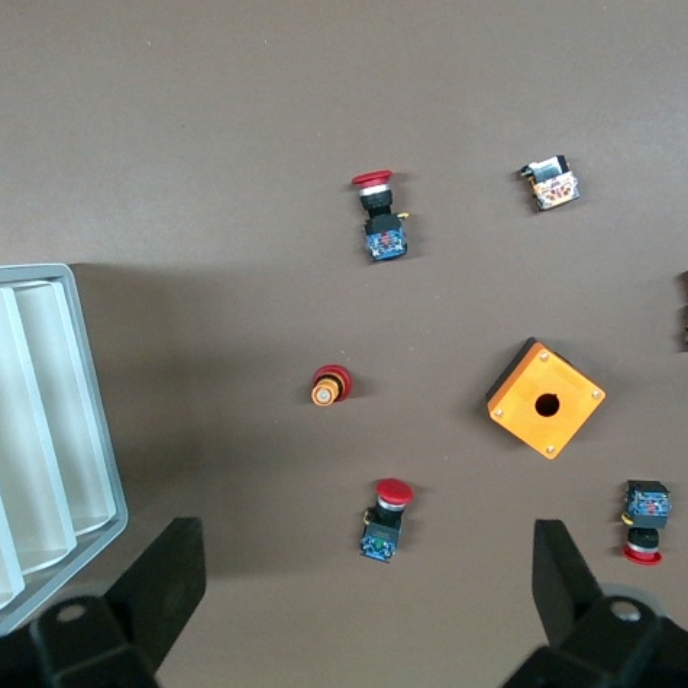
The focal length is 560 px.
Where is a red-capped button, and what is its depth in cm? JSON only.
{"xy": [393, 491], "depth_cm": 56.4}
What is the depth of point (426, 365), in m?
0.556
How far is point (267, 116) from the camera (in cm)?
51.8
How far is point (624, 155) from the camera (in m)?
0.508
